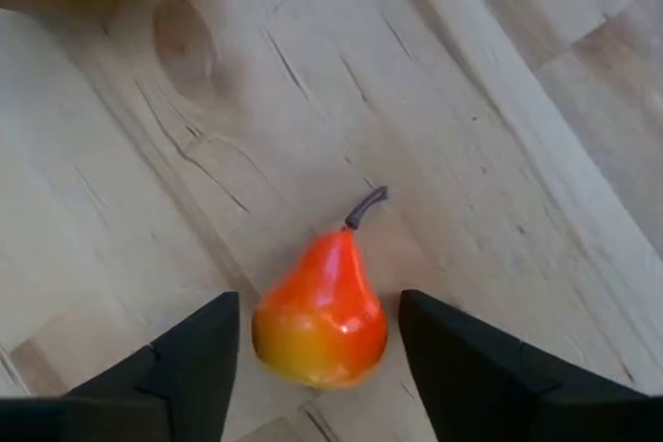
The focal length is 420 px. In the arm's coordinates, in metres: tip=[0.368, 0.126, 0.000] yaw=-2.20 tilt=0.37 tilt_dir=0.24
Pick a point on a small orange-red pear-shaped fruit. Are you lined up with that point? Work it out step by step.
Small orange-red pear-shaped fruit: at (321, 328)
Spot straight below the gripper: (329, 306)
Gap right in the picture ≈ 0.001 m
Gap up in the picture ≈ 0.000 m
Picture right, in the arm's axes = (cos(yaw), sin(yaw)) = (cos(-2.20), sin(-2.20)) = (-0.589, -0.808)
Picture up, in the arm's axes = (-sin(yaw), cos(yaw)) = (0.808, -0.589)
Move = gap right * picture right + gap up * picture up = 0.001 * (-0.589, -0.808) + 0.000 * (0.808, -0.589) = (-0.001, -0.001) m
Goal = tip + move = (0.368, 0.126) + (-0.001, -0.001) = (0.367, 0.125) m
Distance to move = sqrt((-0.001)^2 + (-0.001)^2) = 0.001 m
Lined up (within 0.02 m)? 0.001 < 0.02, so yes
